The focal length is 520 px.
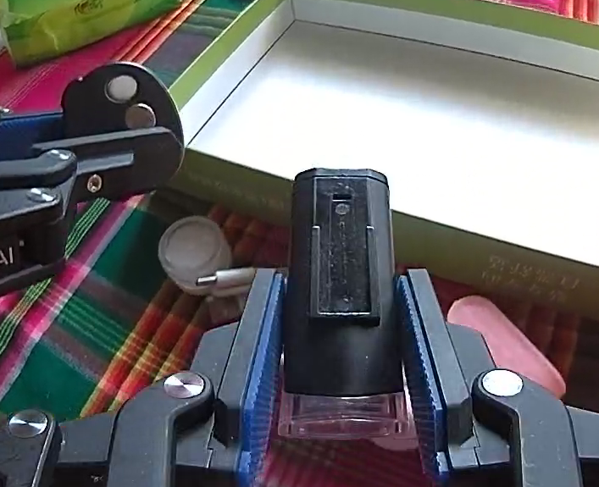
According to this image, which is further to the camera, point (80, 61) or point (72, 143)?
point (80, 61)

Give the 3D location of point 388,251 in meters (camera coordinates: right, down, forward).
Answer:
(0.020, 0.002, 0.118)

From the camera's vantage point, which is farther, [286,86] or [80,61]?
[80,61]

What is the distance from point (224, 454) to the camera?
76 mm

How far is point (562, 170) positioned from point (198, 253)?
0.16 meters

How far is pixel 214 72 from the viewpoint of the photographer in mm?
252

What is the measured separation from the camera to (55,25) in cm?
30.9

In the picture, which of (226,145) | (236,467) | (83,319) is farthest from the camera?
(226,145)

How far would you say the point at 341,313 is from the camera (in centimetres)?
10.9

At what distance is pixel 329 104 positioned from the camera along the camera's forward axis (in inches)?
10.13

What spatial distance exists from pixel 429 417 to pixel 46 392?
0.17 meters

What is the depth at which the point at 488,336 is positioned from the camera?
0.16m

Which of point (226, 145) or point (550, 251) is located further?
point (226, 145)

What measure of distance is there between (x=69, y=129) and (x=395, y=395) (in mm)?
132

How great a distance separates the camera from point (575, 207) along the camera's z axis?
0.20 metres

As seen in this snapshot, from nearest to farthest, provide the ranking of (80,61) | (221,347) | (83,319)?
1. (221,347)
2. (83,319)
3. (80,61)

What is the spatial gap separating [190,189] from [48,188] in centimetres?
11.3

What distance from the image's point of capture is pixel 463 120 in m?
0.24

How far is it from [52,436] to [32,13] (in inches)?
13.01

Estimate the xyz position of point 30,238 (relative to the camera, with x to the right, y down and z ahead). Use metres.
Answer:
(-0.057, 0.001, 0.100)

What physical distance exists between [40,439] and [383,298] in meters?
0.07

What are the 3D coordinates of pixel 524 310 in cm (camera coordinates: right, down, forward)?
(8.3, 2.7, 18.2)

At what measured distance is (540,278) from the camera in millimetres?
165
